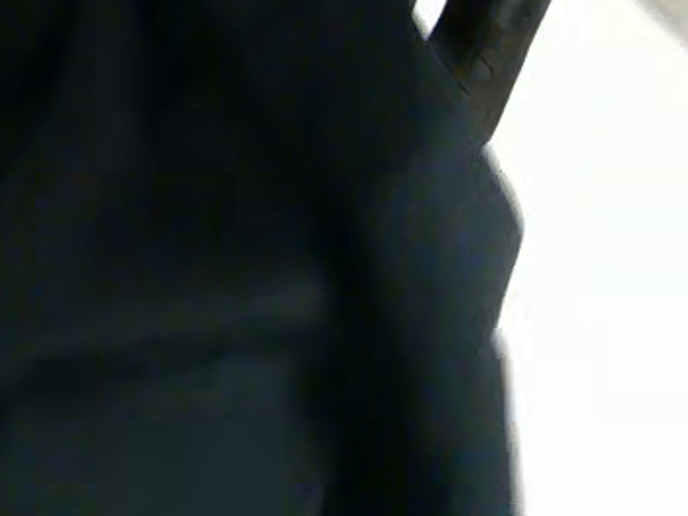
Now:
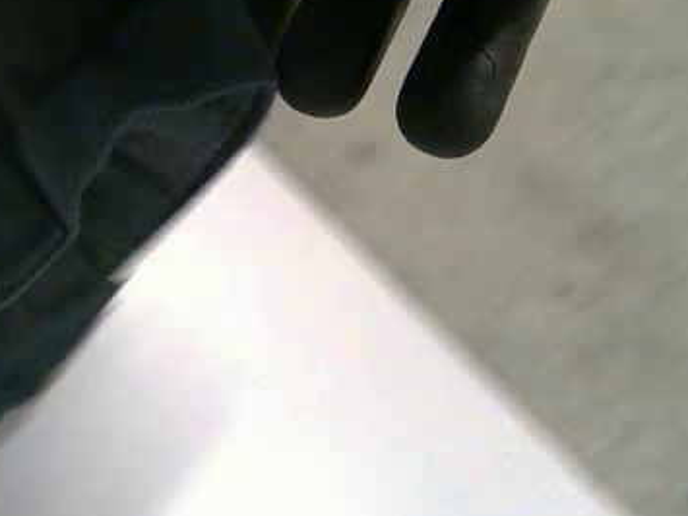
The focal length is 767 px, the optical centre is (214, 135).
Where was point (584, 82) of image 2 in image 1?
out of view
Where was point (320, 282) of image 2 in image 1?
[666, 104]
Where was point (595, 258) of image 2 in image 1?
out of view
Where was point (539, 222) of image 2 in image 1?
out of view
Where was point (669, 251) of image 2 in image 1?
out of view
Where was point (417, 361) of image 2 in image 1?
out of view
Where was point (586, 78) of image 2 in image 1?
out of view
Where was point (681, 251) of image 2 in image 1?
out of view
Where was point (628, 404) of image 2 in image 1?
out of view
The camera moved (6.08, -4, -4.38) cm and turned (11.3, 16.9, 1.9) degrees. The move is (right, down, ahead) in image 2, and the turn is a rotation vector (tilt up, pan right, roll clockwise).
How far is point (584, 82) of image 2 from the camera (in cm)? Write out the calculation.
Same point in image 1: out of view, so can't triangulate
Estimated depth ≈ 61.6 cm
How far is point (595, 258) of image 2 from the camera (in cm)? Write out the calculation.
Same point in image 1: out of view, so can't triangulate
Estimated depth ≈ 62.8 cm
